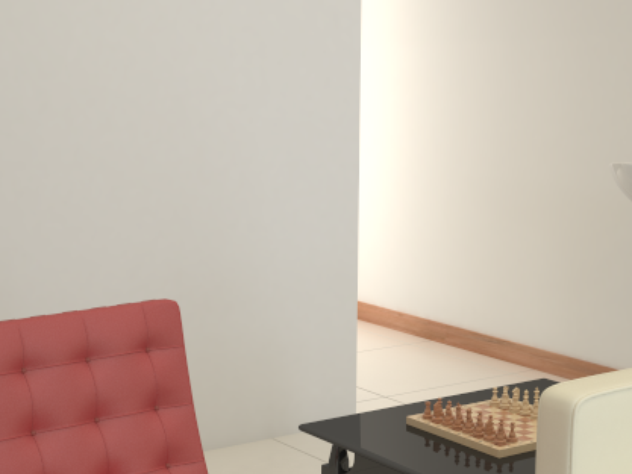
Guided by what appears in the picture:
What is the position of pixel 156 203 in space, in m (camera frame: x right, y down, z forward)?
(-0.53, -0.11, 4.46)

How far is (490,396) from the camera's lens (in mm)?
3848

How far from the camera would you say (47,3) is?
164 inches

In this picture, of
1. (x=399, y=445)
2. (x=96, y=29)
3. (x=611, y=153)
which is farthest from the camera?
(x=611, y=153)

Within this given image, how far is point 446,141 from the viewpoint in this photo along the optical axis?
6295mm

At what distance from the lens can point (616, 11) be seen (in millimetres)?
5399

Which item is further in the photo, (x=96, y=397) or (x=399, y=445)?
(x=399, y=445)

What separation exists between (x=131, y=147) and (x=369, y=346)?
7.51 feet

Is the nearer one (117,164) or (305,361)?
(117,164)

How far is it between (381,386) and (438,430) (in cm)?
215

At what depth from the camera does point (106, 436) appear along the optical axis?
9.91 feet

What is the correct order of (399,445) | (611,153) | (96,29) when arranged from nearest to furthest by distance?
(399,445) → (96,29) → (611,153)

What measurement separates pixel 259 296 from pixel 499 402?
4.26 feet

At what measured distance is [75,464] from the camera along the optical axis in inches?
116

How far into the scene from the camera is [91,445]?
118 inches

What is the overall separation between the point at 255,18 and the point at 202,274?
2.92 ft

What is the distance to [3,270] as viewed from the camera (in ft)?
13.7

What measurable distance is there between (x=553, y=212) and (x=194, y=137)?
1906 mm

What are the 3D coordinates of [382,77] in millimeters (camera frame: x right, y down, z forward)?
(328, -781, 6649)

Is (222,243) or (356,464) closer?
(356,464)

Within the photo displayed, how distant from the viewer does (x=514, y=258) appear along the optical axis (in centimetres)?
598

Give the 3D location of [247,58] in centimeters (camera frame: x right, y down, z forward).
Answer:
(-23, -61, 460)

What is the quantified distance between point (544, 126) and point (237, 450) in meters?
2.05
